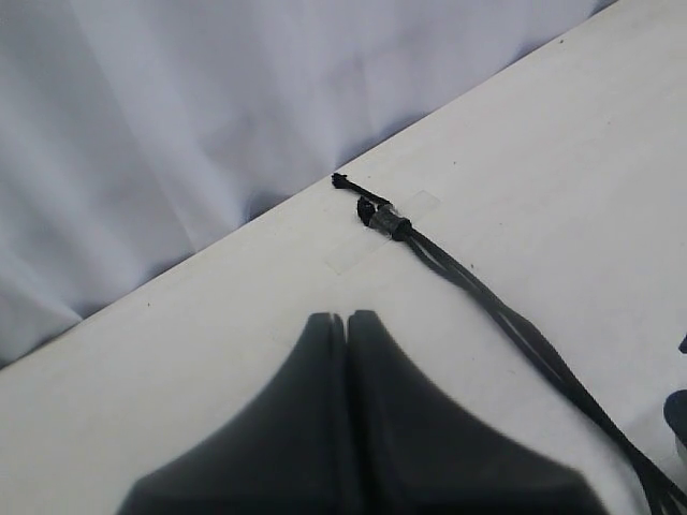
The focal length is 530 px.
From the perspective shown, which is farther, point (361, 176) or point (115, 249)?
point (361, 176)

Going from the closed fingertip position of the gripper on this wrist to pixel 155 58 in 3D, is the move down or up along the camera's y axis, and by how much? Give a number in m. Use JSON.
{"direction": "up", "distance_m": 0.178}

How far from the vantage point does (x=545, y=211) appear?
0.541 m

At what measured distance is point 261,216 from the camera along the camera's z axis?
23.99 inches

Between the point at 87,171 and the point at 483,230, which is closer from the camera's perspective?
the point at 87,171

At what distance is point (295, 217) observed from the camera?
598mm

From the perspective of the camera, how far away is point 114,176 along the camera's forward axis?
48.2 cm

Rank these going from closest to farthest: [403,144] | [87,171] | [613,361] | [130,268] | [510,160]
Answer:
[613,361] → [87,171] → [130,268] → [510,160] → [403,144]

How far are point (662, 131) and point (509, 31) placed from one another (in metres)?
0.229

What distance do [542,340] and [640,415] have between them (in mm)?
86

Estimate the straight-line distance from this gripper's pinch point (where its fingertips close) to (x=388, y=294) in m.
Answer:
0.388

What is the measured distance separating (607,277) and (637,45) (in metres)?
0.405

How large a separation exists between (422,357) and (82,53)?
0.365 metres

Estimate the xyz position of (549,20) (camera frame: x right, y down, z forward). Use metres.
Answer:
(0.285, -0.292, 0.733)

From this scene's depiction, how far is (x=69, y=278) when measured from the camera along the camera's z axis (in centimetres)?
51.7

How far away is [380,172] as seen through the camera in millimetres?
624

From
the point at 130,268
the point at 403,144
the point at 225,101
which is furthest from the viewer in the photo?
the point at 403,144

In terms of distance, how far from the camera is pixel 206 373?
18.91 inches

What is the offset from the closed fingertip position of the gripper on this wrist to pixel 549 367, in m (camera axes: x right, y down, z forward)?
(0.165, 0.076, 0.309)

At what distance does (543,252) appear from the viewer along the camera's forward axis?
507 mm

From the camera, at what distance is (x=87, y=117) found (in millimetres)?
438

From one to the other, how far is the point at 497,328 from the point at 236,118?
0.318 metres

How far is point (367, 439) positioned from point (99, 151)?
17.86 inches

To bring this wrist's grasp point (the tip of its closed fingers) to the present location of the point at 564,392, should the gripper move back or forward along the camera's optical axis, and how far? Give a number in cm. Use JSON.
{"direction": "forward", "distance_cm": 29.4}

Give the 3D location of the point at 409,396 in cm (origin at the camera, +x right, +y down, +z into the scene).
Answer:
(1.0, 2.4, 8.0)

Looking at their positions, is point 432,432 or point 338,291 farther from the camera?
point 338,291

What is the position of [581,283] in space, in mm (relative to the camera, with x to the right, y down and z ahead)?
(214, 45, 477)
